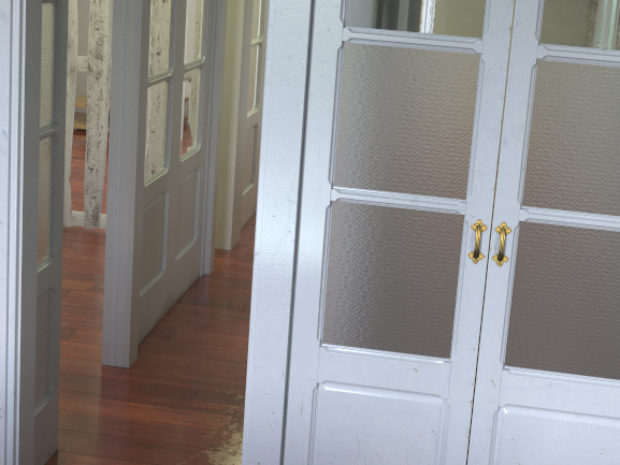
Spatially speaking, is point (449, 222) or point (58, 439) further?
point (58, 439)

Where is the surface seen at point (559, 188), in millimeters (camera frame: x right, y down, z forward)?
(652, -113, 2460)

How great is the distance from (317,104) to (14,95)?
84 centimetres

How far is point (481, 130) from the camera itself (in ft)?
7.99

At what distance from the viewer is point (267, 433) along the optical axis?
9.11 ft

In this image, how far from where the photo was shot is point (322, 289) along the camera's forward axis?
2.65 m

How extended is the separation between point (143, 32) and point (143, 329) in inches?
54.7

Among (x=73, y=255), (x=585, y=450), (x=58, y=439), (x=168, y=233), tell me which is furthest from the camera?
(x=73, y=255)

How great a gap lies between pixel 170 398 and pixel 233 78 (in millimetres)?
2140

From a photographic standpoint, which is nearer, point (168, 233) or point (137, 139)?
point (137, 139)

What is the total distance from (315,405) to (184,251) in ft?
7.60

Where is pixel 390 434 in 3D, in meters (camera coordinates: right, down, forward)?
(0.23, 0.56, 2.74)

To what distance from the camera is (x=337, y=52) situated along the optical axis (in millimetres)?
2448

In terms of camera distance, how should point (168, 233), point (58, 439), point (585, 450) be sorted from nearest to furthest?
point (585, 450)
point (58, 439)
point (168, 233)

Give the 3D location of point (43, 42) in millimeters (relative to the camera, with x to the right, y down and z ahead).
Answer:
(-829, -592, 2969)

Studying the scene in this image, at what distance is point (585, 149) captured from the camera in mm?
2418

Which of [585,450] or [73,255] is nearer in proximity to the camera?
[585,450]

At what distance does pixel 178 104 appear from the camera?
14.8ft

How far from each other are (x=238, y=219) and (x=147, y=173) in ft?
1.97

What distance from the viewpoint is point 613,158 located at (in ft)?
7.91

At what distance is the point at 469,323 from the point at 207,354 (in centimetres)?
197

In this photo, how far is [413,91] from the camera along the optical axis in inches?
96.7

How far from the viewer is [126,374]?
4.12 m
